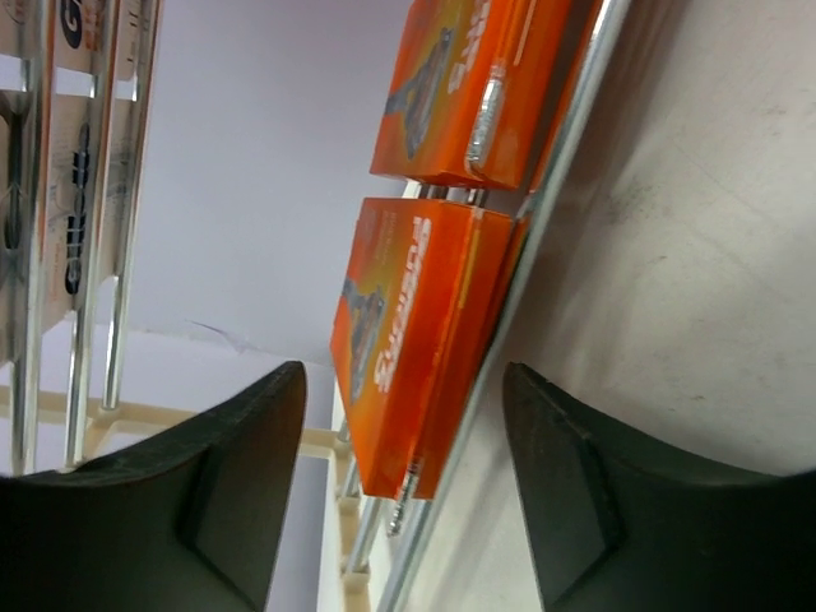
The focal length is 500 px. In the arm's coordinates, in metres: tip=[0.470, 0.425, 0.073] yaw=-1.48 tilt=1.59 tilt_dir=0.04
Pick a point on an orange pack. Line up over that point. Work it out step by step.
Orange pack: pixel (417, 305)
Spot straight below the gripper: (432, 374)
Gap right in the picture ≈ 0.011 m (as if seen from straight overhead; perspective puts the point's pixel left of the landing spot)
Gap up in the picture ≈ 0.017 m
Picture right, in the arm's axes = (cos(yaw), sin(yaw)) = (cos(-1.48), sin(-1.48)) = (0.091, -0.996)
Picture up, in the arm's axes = (-sin(yaw), cos(yaw)) = (0.996, 0.091)
Move = gap right × picture right + gap up × picture up = 0.011 × (0.091, -0.996) + 0.017 × (0.996, 0.091) = (0.018, -0.009) m
Target = tip + move = (0.470, 0.425) + (0.018, -0.009) = (0.488, 0.416) m
Length of the move = √(0.018² + (-0.009)²) = 0.02012 m
Lined up to begin with (within 0.02 m)? 0.02012 ≥ 0.02, so no
